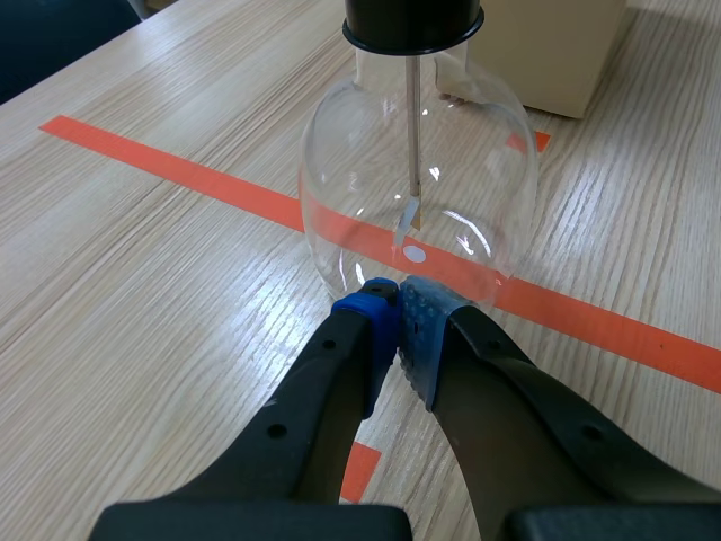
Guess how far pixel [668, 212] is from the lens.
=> Approx. 9 inches.
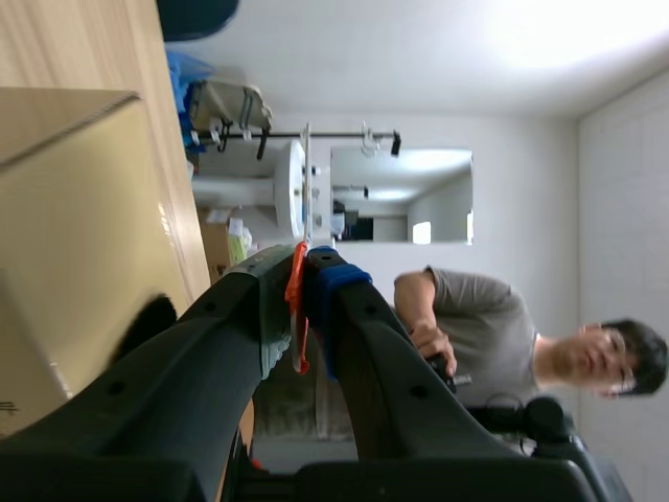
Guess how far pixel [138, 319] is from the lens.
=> Approx. 7 inches.
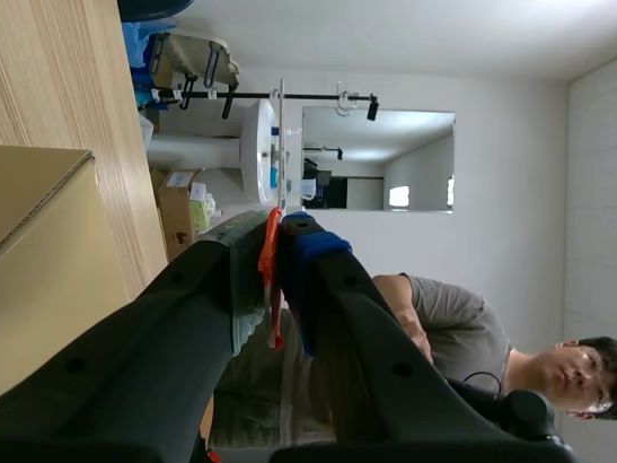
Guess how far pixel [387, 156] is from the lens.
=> Approx. 104 inches.
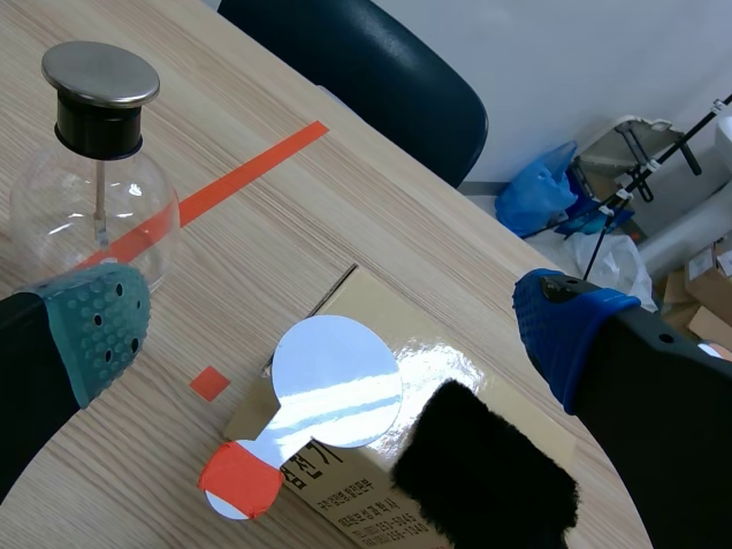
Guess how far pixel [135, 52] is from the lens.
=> Approx. 19 inches.
